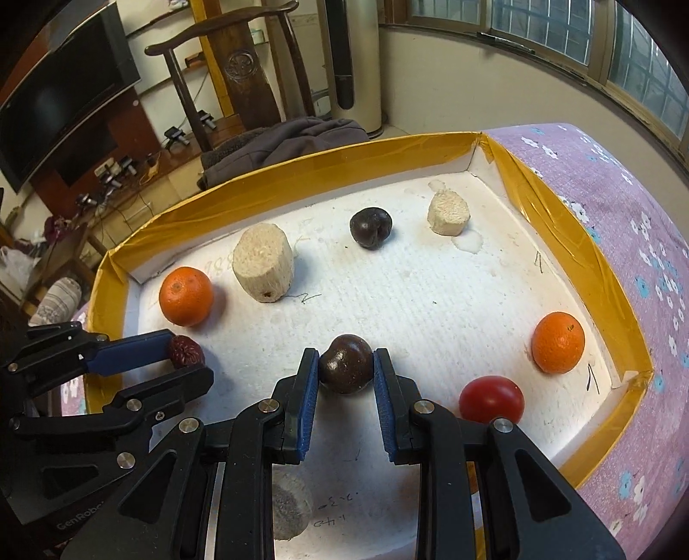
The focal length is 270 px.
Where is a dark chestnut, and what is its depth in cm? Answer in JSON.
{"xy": [346, 364], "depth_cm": 11.2}
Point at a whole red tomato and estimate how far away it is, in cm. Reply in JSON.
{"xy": [491, 399], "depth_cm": 9.3}
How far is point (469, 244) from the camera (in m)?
0.16
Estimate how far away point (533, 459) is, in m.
0.05
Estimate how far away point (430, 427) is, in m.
0.07
